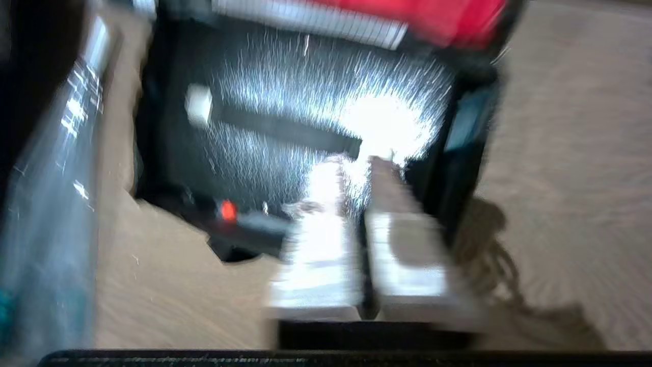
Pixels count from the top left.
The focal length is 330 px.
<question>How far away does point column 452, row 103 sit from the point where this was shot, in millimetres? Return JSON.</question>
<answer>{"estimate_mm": 261}</answer>
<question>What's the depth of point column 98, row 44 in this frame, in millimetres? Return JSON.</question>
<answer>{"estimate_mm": 501}</answer>
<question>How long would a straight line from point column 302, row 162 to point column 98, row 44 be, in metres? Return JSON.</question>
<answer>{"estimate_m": 0.436}</answer>
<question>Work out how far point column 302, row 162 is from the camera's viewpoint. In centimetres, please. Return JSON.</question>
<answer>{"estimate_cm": 29.3}</answer>
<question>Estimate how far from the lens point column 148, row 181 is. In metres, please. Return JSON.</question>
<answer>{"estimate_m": 0.322}</answer>
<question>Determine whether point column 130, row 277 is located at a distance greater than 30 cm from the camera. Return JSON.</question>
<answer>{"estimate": true}</answer>
